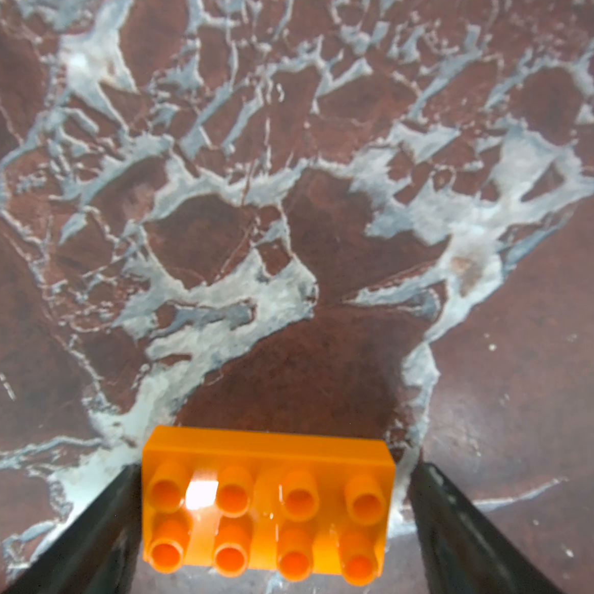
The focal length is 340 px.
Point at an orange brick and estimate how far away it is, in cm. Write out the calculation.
Pixel: (266, 501)
Opposite edges: (143, 497), (387, 514)
Size in pixels = √((387 − 143)² + (514 − 497)²) = 245 px
Real size ≈ 5.8 cm
Distance = focal length × real size / size in pixels = 340 × 5.8 / 245 = 8.0 cm
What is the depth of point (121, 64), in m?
0.080
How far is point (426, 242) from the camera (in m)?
0.087
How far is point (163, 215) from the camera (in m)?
0.086
